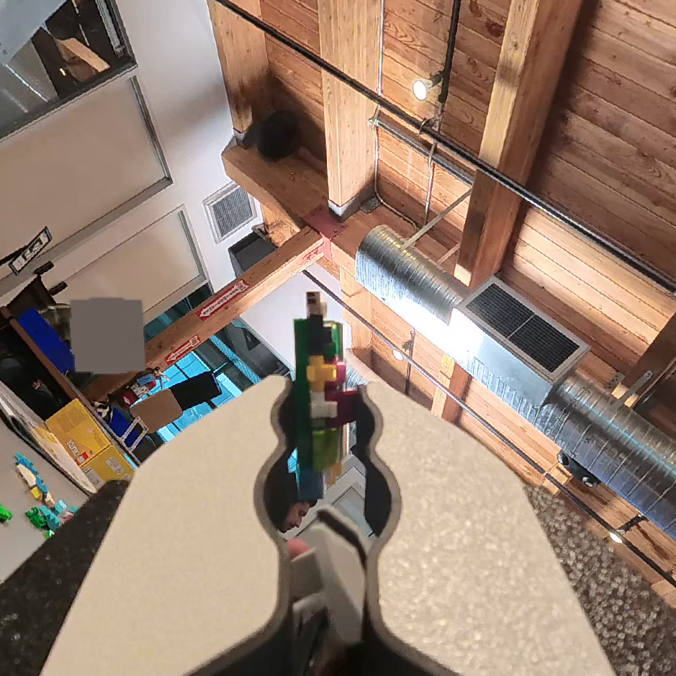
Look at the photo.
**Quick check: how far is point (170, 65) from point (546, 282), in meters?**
around 3.053 meters

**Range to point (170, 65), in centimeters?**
around 448.0 centimeters

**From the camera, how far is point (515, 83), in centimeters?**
around 284.4 centimeters

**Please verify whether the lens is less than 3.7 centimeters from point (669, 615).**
nope

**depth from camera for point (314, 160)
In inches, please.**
around 204.3 inches

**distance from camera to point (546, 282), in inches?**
around 155.1 inches

